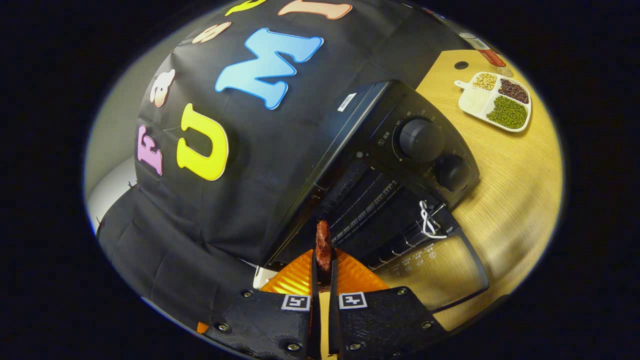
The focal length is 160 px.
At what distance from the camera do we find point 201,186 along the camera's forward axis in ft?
2.031

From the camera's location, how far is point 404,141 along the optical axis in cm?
10.7

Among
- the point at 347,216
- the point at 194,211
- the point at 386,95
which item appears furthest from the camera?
the point at 194,211

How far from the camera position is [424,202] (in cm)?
15.7

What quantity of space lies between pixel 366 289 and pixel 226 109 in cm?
62.1

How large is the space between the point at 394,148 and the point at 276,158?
48.2 cm

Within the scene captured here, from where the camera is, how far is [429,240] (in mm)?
153

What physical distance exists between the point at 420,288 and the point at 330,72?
575 mm

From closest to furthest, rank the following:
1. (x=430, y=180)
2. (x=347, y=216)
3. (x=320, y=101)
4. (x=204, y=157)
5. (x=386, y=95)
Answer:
(x=386, y=95), (x=430, y=180), (x=347, y=216), (x=320, y=101), (x=204, y=157)

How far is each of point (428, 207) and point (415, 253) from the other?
0.076m

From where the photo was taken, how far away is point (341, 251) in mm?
124

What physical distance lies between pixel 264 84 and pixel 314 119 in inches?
8.45

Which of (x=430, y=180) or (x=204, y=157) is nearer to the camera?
(x=430, y=180)

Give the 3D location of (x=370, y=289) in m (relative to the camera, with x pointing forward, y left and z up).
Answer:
(0.071, -0.029, -0.070)

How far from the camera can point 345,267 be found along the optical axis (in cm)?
10.1

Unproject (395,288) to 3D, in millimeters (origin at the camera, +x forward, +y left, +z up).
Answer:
(61, -39, -63)

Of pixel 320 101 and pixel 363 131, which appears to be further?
pixel 320 101

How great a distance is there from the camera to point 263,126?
0.475 metres

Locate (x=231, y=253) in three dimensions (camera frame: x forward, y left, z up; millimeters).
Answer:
(771, 537, -475)

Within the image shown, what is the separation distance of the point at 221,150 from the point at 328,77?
47.1 centimetres

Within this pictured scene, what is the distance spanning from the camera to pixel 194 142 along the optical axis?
492mm

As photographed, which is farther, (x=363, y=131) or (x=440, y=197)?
(x=440, y=197)

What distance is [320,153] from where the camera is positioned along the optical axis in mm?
157
